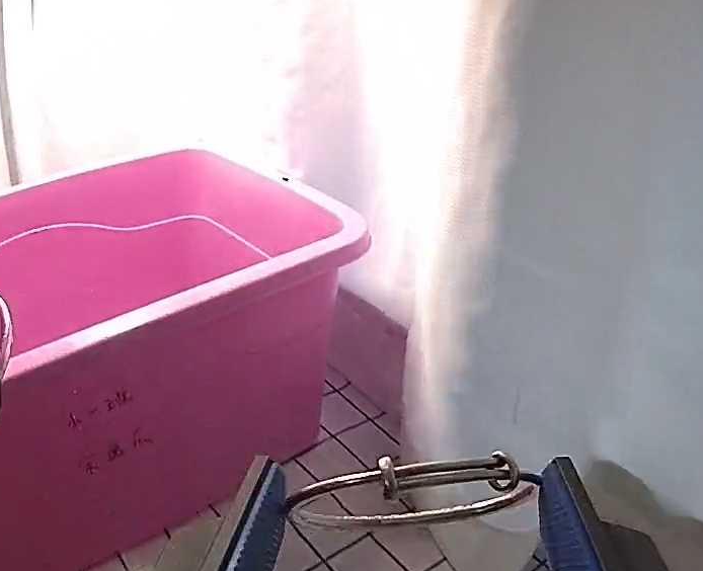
**Range to the surface at (700, 533)? (in m)**
0.306 meters

**Does the surface at (580, 396) sit beyond the 0.1 meters mark from the camera?**
Yes

**How much is the distance from the surface at (187, 65) to the surface at (221, 381)? (in m)**
0.330 meters

**What's nearer the camera in this picture, the surface at (88, 443) or the surface at (187, 65)?**
The surface at (88, 443)

**Kindly provide the distance between the surface at (88, 443) and the surface at (156, 246). (in m)**
0.263 meters

